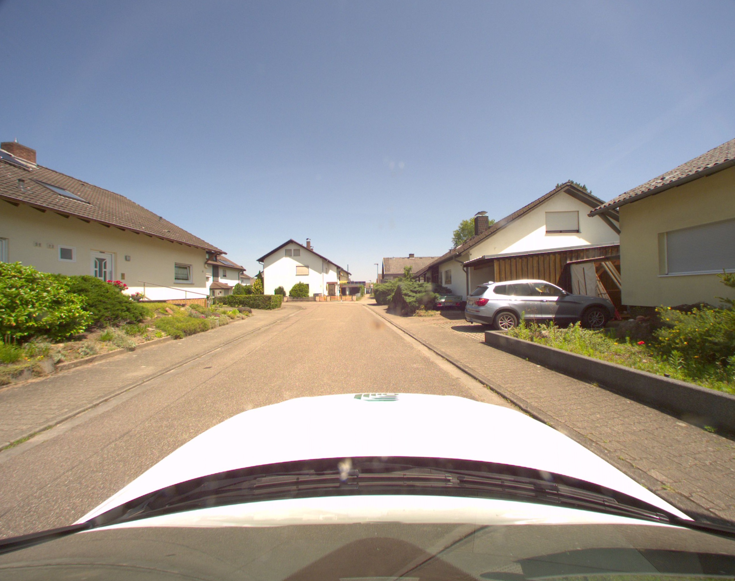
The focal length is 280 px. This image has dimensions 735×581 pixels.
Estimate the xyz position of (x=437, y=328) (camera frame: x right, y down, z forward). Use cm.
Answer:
(244, 147, 1029)

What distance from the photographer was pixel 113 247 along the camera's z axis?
11.6 metres

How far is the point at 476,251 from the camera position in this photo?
15.5 m

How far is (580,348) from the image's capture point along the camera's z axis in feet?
17.3

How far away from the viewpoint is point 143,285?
12960 millimetres

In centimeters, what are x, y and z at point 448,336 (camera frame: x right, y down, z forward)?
(240, 147, 870)

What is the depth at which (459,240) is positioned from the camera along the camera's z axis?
70192 mm

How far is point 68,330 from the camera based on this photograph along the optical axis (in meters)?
6.67

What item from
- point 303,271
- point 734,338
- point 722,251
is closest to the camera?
point 734,338

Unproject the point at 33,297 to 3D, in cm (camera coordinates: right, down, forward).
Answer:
(-708, 18, 575)

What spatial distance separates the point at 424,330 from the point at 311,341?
4.17m

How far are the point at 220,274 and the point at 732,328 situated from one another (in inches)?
2245

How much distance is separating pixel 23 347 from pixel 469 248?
15.8m

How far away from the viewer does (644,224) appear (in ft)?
26.9

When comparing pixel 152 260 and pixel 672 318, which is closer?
pixel 672 318

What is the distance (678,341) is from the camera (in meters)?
4.66

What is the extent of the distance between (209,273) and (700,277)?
25.1 meters

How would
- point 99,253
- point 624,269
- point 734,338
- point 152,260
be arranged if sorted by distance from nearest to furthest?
point 734,338 < point 624,269 < point 99,253 < point 152,260

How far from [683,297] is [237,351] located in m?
11.9

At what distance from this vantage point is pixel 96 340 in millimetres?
6792

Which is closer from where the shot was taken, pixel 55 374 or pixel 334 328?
pixel 55 374

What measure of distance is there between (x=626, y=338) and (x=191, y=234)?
22.4m

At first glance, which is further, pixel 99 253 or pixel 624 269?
pixel 99 253
